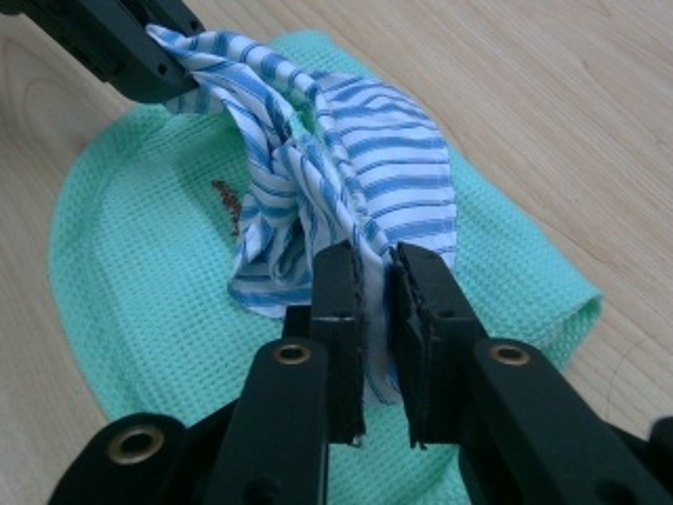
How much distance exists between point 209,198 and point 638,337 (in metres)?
0.166

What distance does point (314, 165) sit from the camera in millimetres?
98

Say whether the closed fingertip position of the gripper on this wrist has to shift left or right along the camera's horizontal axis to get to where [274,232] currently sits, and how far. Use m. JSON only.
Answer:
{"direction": "left", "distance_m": 0.025}

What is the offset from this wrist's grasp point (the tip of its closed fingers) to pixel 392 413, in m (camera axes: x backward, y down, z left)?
(-0.024, 0.042, -0.008)

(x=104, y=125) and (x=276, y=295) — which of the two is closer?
(x=276, y=295)

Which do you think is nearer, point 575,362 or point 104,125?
point 575,362

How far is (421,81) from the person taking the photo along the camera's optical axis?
21.7cm

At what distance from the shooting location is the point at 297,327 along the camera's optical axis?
0.261ft

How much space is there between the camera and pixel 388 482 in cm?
13.1

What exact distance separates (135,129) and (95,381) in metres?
0.097

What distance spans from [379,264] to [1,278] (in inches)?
5.18

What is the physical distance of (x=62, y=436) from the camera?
5.09 inches

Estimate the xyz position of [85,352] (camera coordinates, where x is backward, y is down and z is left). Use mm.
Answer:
(-140, 31, 77)

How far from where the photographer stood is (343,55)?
197 millimetres

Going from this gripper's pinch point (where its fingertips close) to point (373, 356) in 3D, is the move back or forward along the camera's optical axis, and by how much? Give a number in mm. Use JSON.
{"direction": "back", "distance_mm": 18}

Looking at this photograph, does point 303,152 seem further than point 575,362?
No

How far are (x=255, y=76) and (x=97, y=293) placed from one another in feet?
0.294

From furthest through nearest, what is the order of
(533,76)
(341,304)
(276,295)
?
1. (533,76)
2. (276,295)
3. (341,304)

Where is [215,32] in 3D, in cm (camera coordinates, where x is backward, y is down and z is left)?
(-11.4, -5.5, 3.0)

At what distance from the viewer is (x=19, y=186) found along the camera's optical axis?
0.165 metres

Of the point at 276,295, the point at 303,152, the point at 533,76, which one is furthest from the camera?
the point at 533,76

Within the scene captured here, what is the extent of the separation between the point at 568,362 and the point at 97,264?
16.5 cm

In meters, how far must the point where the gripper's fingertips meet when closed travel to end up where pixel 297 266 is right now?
0.028

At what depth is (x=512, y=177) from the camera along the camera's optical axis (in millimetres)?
195

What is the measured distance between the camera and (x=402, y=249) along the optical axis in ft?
0.311

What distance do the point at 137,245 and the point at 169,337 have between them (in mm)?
36

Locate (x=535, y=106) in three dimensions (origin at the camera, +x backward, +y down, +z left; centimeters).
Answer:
(-21.9, -7.0, -9.5)
